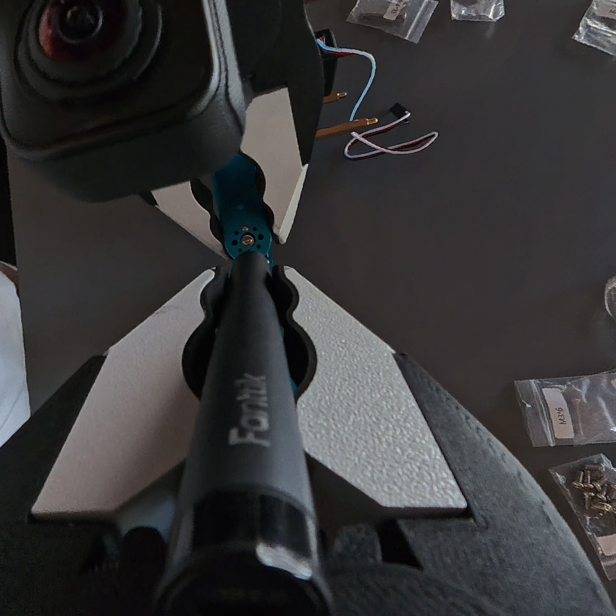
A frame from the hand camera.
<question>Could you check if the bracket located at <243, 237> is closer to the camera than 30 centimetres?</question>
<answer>yes</answer>
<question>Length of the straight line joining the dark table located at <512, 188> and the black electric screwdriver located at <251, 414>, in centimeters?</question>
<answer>31.3 centimetres</answer>
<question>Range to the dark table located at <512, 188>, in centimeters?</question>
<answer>32.0 centimetres</answer>
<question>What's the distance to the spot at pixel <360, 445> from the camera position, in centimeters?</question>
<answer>7.5 centimetres</answer>
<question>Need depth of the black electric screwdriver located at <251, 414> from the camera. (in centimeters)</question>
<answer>6.6 centimetres</answer>
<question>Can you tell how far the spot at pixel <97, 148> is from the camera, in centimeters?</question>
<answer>6.9 centimetres</answer>
